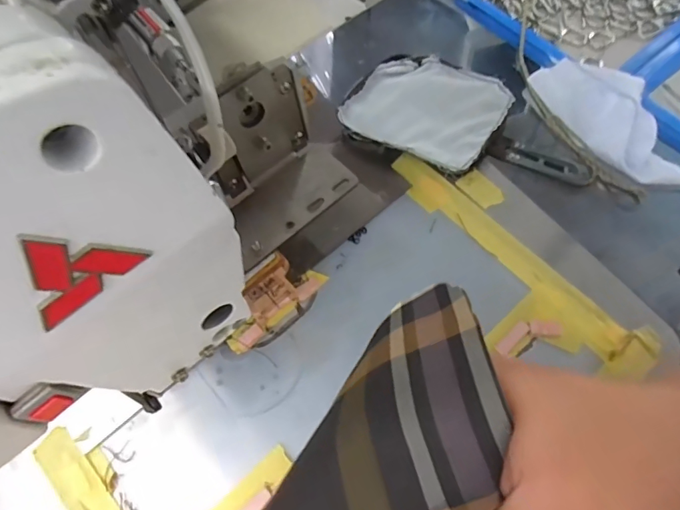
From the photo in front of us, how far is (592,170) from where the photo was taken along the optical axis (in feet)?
1.26

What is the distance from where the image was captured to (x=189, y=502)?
1.020 feet

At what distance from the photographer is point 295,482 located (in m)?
0.18

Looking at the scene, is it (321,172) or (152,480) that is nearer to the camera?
(152,480)

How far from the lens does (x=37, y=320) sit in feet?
0.51

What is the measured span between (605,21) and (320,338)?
467mm

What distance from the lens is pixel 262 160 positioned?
0.35 metres

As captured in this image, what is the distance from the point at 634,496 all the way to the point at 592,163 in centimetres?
32.1

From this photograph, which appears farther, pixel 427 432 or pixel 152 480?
pixel 152 480

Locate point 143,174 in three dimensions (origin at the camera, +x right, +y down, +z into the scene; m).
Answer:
(-0.059, -0.024, 0.146)

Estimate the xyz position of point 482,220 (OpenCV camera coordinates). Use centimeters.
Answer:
(11.9, -2.9, 37.6)

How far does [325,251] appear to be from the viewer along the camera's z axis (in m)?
0.38

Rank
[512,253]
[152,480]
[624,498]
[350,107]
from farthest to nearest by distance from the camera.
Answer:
1. [350,107]
2. [512,253]
3. [152,480]
4. [624,498]

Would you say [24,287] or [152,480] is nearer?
[24,287]

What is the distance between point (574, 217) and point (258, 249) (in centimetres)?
25.7

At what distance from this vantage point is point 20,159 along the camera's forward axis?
0.12 m

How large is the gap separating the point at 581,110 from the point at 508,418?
0.36m

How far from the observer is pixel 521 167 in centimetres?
39.5

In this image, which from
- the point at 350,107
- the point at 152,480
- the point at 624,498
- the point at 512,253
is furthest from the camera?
the point at 350,107

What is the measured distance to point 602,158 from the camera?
0.38m

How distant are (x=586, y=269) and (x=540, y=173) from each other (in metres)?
0.10

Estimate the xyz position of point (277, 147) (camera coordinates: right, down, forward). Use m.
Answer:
(-0.046, -0.082, 0.357)

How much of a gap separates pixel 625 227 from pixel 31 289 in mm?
395
